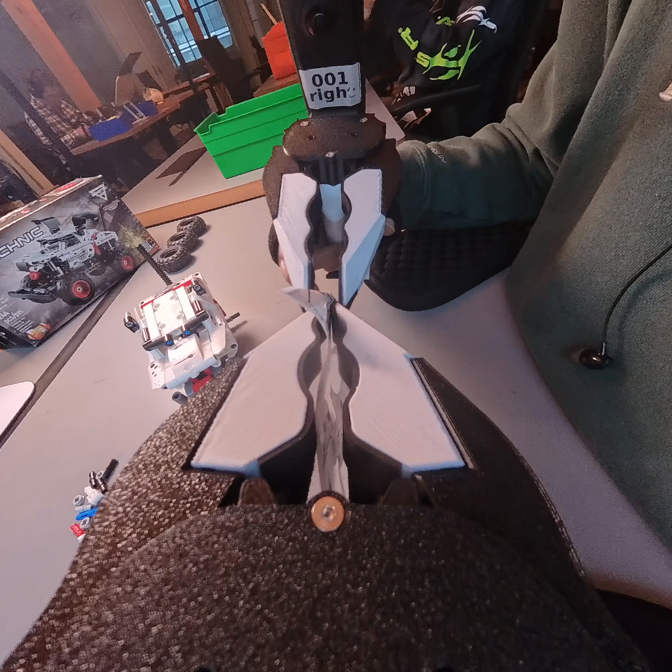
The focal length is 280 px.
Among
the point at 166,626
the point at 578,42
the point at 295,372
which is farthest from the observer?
the point at 578,42

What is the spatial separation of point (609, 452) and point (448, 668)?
20.4 cm

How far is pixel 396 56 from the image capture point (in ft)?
2.53

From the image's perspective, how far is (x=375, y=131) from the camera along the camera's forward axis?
196 mm

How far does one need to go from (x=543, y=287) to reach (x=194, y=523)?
26.8cm

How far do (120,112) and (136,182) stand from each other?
573 millimetres

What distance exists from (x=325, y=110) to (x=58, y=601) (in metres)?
0.27

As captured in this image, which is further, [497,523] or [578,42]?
[578,42]

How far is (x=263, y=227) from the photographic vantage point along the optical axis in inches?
20.50

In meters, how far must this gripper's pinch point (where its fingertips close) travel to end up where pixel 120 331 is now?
0.41

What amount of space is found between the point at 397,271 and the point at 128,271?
0.51 metres

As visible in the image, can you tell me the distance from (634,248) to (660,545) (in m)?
0.16

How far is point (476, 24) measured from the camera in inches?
25.87

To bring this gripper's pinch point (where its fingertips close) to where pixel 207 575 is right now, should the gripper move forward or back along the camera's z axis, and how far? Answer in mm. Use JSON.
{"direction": "back", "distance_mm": 108}

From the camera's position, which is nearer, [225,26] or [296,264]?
[296,264]

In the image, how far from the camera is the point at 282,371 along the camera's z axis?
0.09 metres

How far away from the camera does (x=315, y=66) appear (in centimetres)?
17.7

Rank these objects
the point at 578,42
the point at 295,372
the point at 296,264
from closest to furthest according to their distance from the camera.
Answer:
1. the point at 295,372
2. the point at 296,264
3. the point at 578,42

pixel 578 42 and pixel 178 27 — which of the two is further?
pixel 178 27

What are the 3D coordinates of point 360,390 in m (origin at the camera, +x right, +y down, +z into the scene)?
(0.007, 0.016, 0.085)

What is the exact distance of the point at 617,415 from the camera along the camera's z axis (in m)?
0.17

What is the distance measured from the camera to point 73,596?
0.04 m

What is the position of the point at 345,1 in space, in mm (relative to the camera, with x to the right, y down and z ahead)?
(5, -171, 144)

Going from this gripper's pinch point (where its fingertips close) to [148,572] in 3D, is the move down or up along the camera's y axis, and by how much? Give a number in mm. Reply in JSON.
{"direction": "down", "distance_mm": 52}

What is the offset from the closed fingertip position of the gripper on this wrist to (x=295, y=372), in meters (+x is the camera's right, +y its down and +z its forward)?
(-0.013, 0.026, -0.062)

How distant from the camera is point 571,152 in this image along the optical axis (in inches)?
8.28

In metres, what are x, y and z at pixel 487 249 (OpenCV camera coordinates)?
(0.162, -0.093, 0.302)
